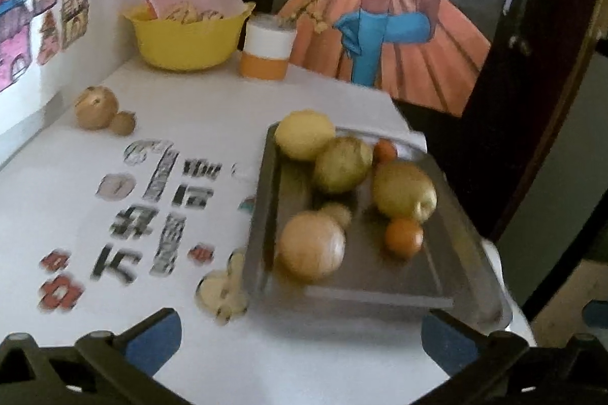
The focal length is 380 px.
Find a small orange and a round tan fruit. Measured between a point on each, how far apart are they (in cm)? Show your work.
Small orange: pixel (404, 237), depth ~ 30.1 cm
Round tan fruit: pixel (310, 245), depth ~ 25.7 cm
Difference across the image ~ 7.8 cm
Depth difference = 30.1 - 25.7 = 4.4 cm
Straight-line distance = sqrt(difference across the image**2 + depth difference**2) = sqrt(7.8**2 + 4.4**2) = 9.0 cm
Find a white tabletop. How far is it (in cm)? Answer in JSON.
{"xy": [43, 224], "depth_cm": 24.6}
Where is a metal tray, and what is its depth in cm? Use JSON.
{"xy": [369, 290], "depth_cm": 27.5}
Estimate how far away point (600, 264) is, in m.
0.678
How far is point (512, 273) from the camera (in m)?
0.914
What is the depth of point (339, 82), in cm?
66.9
